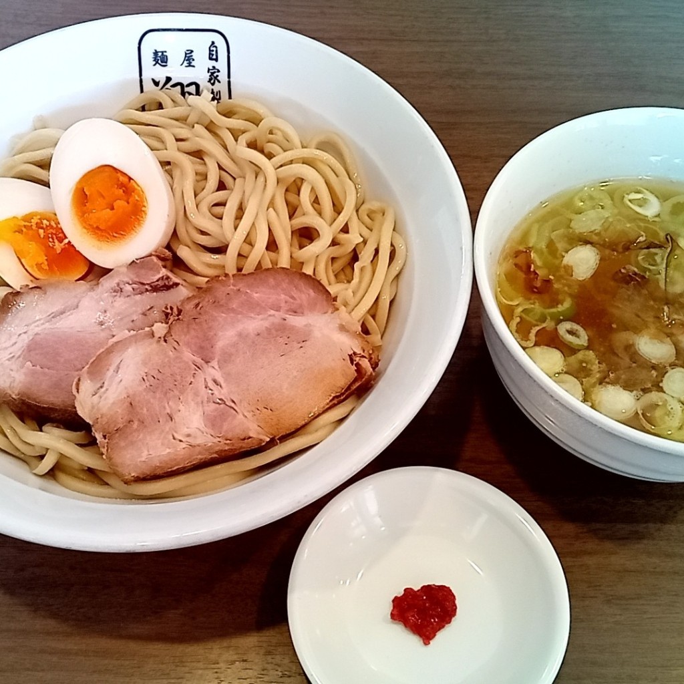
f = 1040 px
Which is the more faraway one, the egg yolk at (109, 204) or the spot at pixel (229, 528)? egg yolk at (109, 204)
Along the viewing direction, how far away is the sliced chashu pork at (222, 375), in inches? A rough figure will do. 14
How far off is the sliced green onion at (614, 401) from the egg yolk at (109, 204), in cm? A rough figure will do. 20
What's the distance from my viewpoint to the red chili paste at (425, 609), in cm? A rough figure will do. 34
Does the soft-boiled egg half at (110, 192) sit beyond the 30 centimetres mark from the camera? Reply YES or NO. YES.
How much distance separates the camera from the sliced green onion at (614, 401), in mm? 348
